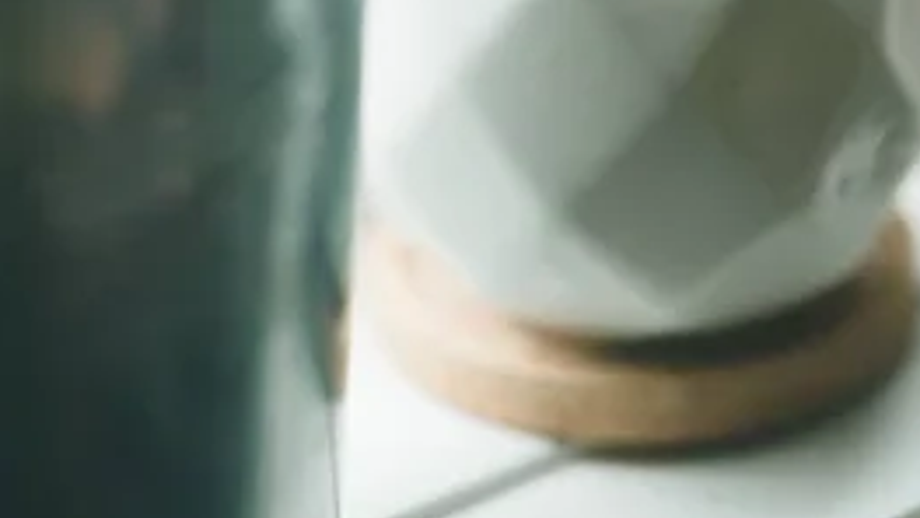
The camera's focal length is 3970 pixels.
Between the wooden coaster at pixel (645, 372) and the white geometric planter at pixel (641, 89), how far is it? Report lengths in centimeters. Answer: 6.2 cm.
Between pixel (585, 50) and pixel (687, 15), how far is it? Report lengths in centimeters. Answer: 1.8 cm.
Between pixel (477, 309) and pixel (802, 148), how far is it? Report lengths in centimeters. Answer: 7.4 cm.
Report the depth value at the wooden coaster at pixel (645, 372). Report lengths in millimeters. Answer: 701 mm.
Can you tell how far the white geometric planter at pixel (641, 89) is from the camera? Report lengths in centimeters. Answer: 66.6 cm.
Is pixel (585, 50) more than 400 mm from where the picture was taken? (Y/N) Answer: Y.
